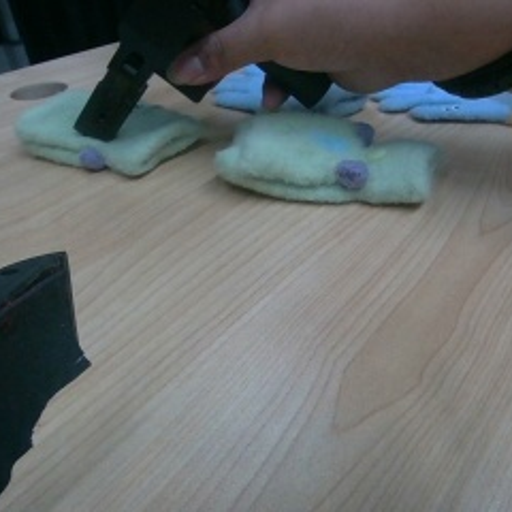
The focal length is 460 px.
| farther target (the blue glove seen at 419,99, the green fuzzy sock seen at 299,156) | the blue glove |
